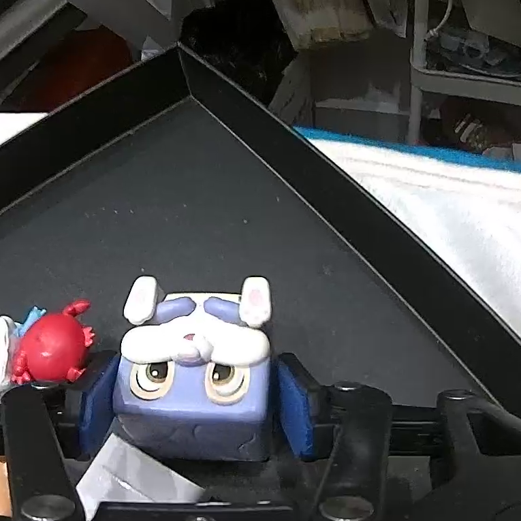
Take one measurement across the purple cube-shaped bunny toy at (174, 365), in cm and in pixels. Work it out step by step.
True span ~ 4.0 cm
Edge pixels: (118, 363), (273, 371)
Apparent span = sqrt((273 - 118)**2 + (371 - 363)**2) = 155 px
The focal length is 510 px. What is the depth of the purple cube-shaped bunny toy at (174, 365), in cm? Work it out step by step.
Distance = focal length * true span / apparent span = 510 * 4.0 / 155 = 13.2 cm
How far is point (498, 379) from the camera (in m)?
0.139
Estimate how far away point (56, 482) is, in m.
0.062
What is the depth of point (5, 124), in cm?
29.1
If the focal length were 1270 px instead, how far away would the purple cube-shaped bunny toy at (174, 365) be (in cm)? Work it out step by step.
Distance = focal length * true span / apparent span = 1270 * 4.0 / 155 = 32.8 cm
